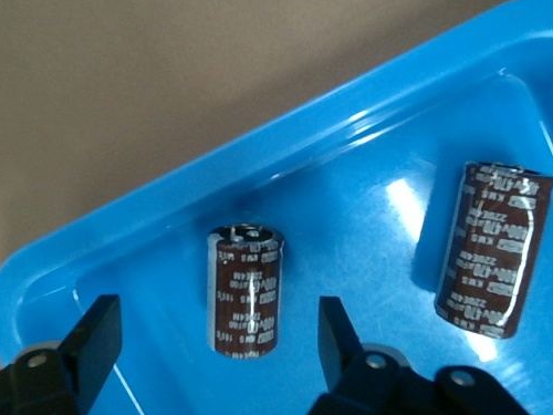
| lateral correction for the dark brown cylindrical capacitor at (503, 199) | right |
